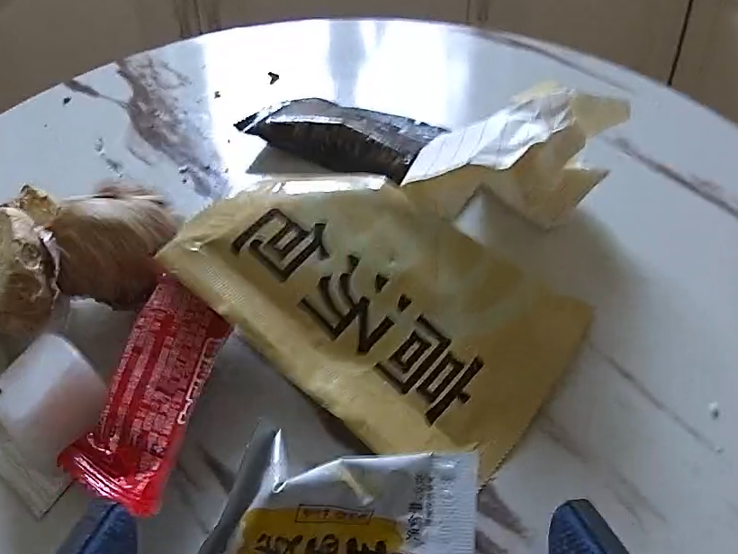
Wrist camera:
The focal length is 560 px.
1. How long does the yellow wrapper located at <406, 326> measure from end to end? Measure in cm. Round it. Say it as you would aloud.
Eleven centimetres.
